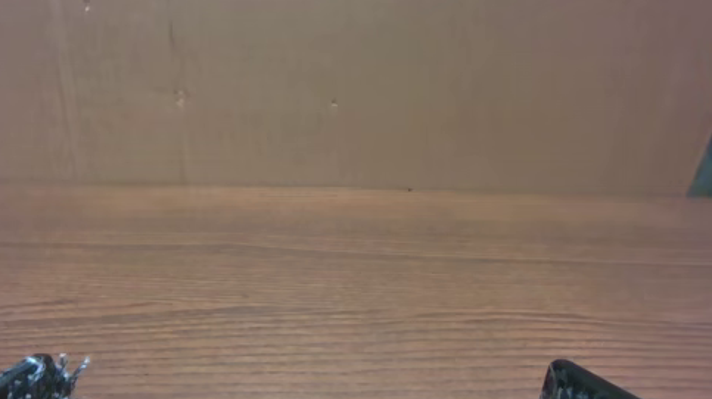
Input: Looking at this photo, what's the depth of the cardboard-coloured back wall at [403, 61] (cm)?
Output: Looking through the camera, the cardboard-coloured back wall at [403, 61] is about 56.9 centimeters away.
Input: Looking at this photo, what's the depth of the spot at pixel [9, 373] (cm)?
Output: Looking through the camera, the spot at pixel [9, 373] is about 7.4 centimeters away.
Input: Looking at this photo, what's the depth of the spot at pixel [605, 3] (cm)?
Output: Looking through the camera, the spot at pixel [605, 3] is about 55.6 centimeters away.
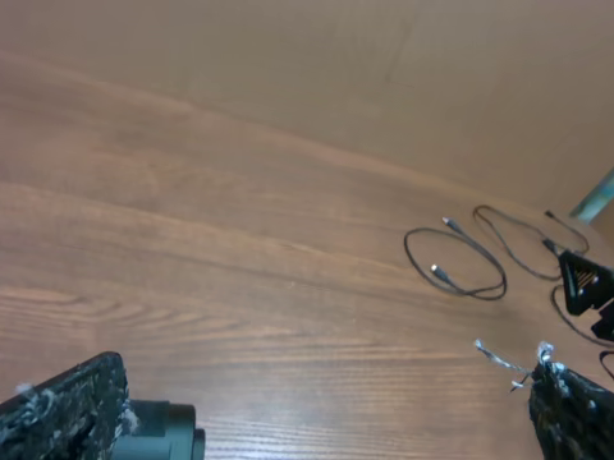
Input: Looking at this photo, what's the depth of the spot at pixel [569, 76] (cm)?
Output: Looking through the camera, the spot at pixel [569, 76] is about 87.7 centimeters away.
Input: Looking at this photo, what's the depth of the spot at pixel [411, 289] (cm)?
Output: Looking through the camera, the spot at pixel [411, 289] is about 65.7 centimeters away.
Input: Looking at this photo, what's the depth of the spot at pixel [505, 340] (cm)?
Output: Looking through the camera, the spot at pixel [505, 340] is about 63.8 centimeters away.
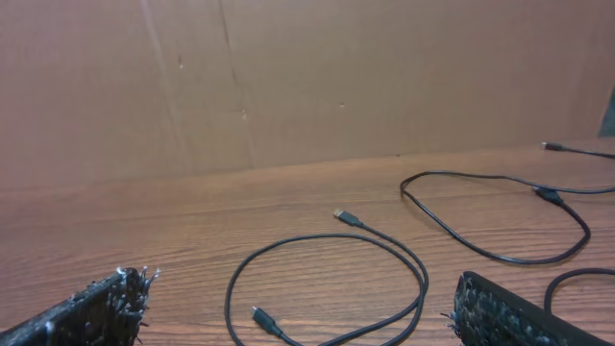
Input: Looking at this photo, what's the depth of the brown cardboard wall at [287, 78] (cm)?
Output: Looking through the camera, the brown cardboard wall at [287, 78] is about 57.8 centimeters away.
Input: Looking at this photo, what's the depth of the spot at pixel [411, 156] (cm)?
Output: Looking through the camera, the spot at pixel [411, 156] is about 60.4 centimeters away.
Input: Looking at this photo, what's the depth of the spot at pixel [257, 294] (cm)?
Output: Looking through the camera, the spot at pixel [257, 294] is about 34.0 centimeters away.
